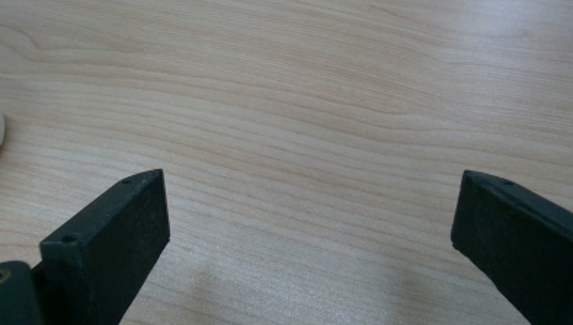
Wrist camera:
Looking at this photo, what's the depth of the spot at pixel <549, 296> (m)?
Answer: 0.065 meters.
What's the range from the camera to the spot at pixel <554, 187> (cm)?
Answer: 13.3 centimeters.
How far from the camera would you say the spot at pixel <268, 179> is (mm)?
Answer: 136 millimeters.
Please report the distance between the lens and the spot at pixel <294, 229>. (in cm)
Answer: 12.3 centimeters.
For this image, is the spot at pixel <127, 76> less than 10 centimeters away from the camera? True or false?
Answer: False.
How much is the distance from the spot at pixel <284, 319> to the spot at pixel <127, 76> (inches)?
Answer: 5.9 inches.
